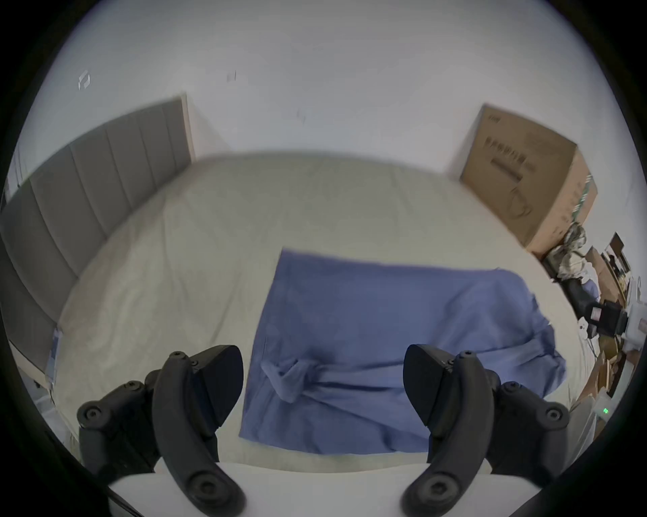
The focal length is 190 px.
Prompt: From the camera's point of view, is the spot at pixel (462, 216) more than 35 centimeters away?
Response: Yes

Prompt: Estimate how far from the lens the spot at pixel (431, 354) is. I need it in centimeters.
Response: The spot at pixel (431, 354) sits about 7.4 centimeters away.

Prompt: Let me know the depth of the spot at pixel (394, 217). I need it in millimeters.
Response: Close to 456 millimeters.

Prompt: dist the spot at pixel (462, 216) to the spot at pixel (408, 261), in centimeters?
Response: Somewhere around 38.0 centimeters.

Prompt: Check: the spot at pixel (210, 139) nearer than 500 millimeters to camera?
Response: No

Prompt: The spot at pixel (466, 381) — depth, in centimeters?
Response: 4.6 centimeters or so.

